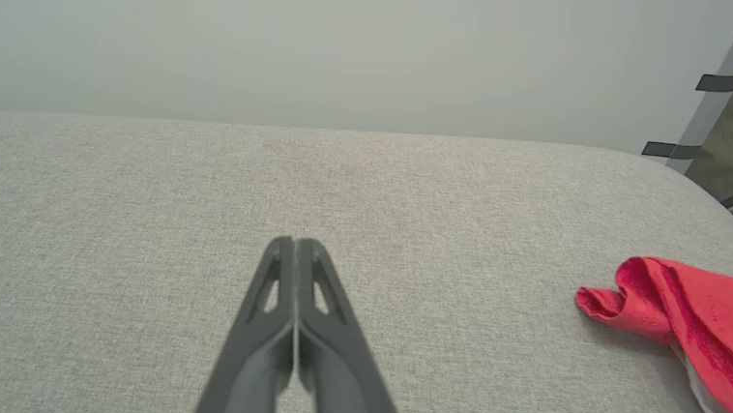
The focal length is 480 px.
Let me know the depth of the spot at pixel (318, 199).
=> 36 cm
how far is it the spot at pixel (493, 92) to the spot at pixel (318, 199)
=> 36 cm
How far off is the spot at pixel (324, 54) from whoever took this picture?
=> 61 cm
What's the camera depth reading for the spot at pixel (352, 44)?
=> 60 cm
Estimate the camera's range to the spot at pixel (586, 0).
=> 57 cm
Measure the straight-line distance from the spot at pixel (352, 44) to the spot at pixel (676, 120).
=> 42 cm
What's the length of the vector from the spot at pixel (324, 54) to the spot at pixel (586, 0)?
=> 30 cm
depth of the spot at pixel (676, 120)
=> 66 cm
